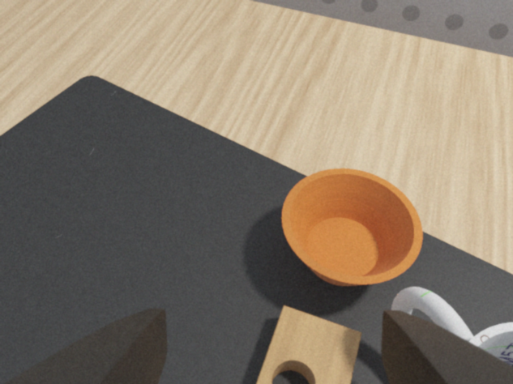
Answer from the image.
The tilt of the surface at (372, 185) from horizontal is 63°.
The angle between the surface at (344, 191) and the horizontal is 64°.
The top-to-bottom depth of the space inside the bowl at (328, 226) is 28 mm.
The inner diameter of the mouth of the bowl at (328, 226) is 73 mm.
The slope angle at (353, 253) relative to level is 0°.
